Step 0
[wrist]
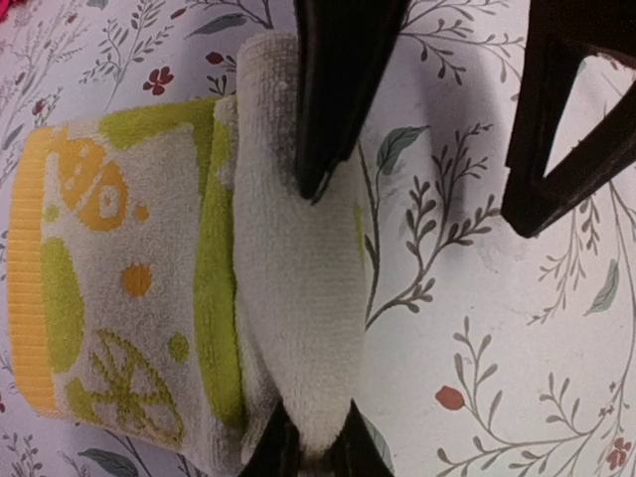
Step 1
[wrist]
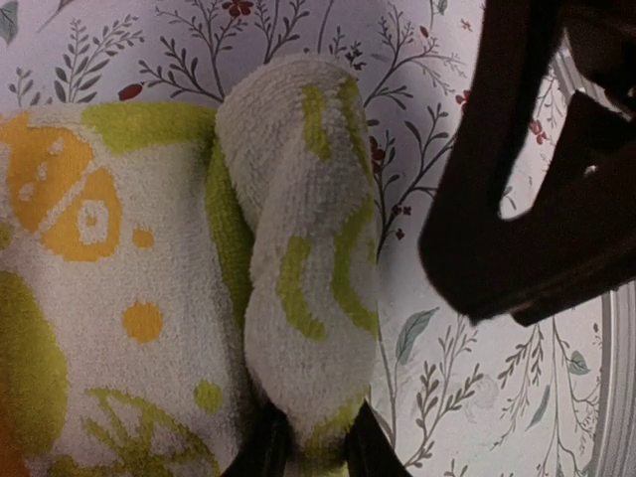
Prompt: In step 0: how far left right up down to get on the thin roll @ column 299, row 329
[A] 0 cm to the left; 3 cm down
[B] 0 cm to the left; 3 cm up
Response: [B]

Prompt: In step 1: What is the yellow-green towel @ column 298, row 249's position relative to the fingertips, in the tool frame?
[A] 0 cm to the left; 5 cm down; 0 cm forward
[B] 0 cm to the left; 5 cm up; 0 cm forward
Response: [B]

